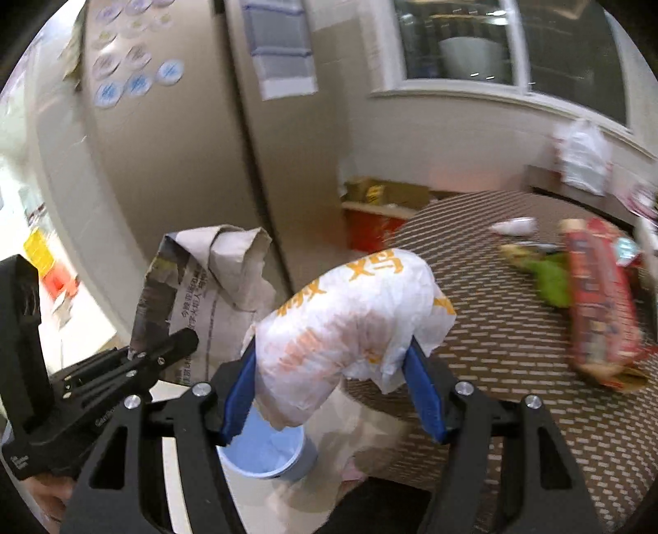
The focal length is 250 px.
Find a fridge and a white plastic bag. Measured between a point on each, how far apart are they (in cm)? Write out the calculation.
Fridge: pixel (209, 112), depth ≈ 55.0 cm
White plastic bag: pixel (353, 323), depth ≈ 10.0 cm
Difference across the image ≈ 59.8 cm
Depth difference = 55.0 - 10.0 = 45.0 cm
Straight-line distance = √(difference across the image² + depth difference²) = √(59.8² + 45.0²) = 74.8 cm
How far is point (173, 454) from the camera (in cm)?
63.2
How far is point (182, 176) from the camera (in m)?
0.567
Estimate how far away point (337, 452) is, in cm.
65.6
